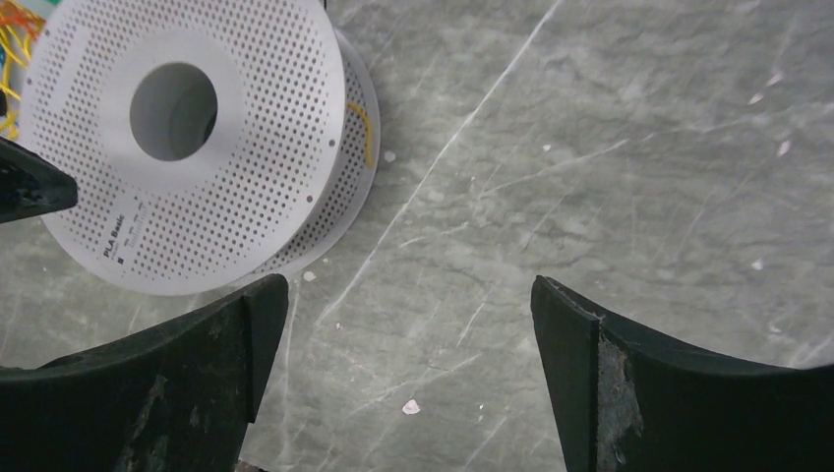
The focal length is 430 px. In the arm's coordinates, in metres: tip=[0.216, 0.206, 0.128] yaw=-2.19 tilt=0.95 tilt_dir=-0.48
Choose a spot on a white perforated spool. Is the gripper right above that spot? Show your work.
White perforated spool: pixel (175, 225)
Going straight down, the gripper lands at: (451, 276)
Offset right in the picture ~ -0.140 m
Offset up in the picture ~ 0.027 m
Picture right, in the arm's axes = (cos(yaw), sin(yaw)) = (cos(-2.19), sin(-2.19)) = (-0.580, -0.814)
Picture up, in the arm's axes = (-sin(yaw), cos(yaw)) = (0.814, -0.580)
Move = offset right * picture right + offset up * picture up = -0.140 * (-0.580, -0.814) + 0.027 * (0.814, -0.580) = (0.103, 0.098) m
New position = tip + move = (0.216, 0.206) + (0.103, 0.098) = (0.319, 0.304) m
Distance to move = sqrt(0.103**2 + 0.098**2) = 0.142 m
Lined up (within 0.02 m)? 0.142 >= 0.02, so no
